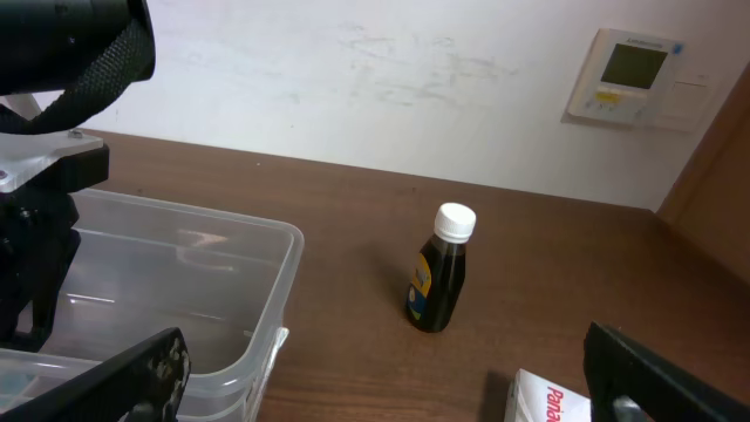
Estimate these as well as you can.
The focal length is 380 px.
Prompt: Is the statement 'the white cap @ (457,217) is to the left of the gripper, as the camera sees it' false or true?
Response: False

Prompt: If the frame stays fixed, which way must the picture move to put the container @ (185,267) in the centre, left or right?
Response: Right

